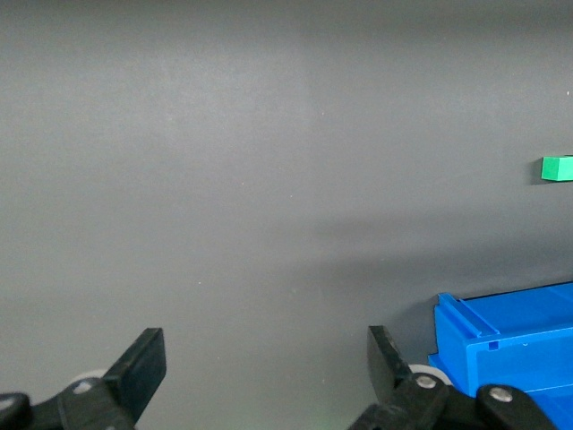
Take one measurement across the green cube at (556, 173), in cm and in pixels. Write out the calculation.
Actual span ~ 3.9 cm
Edges: (556, 157), (556, 182)
Apparent span = 182 - 157 = 25 px
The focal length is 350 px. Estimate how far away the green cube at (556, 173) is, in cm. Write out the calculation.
Distance from the camera = focal length * actual span / apparent span = 350 * 3.9 / 25 = 54.6 cm
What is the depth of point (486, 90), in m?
0.524
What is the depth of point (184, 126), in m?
0.530
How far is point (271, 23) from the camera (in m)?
0.501
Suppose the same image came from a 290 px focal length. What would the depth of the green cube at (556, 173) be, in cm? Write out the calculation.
Distance from the camera = focal length * actual span / apparent span = 290 * 3.9 / 25 = 45.2 cm
